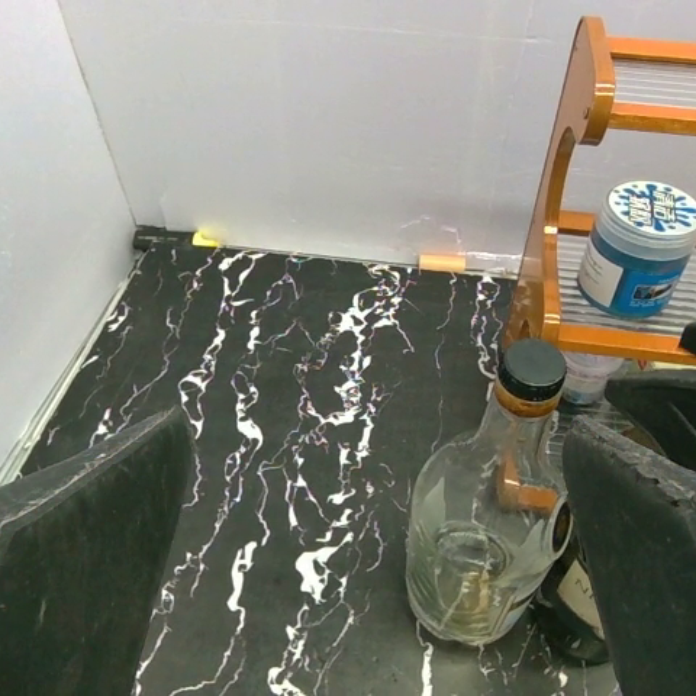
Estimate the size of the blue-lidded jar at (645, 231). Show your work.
Real span ≈ 9.0 cm
Edges: (608, 312), (668, 185)
Apparent span = √((668 − 608)² + (312 − 185)²) = 140 px
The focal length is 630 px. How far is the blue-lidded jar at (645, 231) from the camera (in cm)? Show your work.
Depth = focal length × real span / apparent span = 630 × 9.0 / 140 = 40.5 cm
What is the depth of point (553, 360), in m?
0.268
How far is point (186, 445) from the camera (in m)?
0.149
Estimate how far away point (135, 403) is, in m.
0.557
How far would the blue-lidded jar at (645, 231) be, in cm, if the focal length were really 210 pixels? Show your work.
Depth = focal length × real span / apparent span = 210 × 9.0 / 140 = 13.5 cm
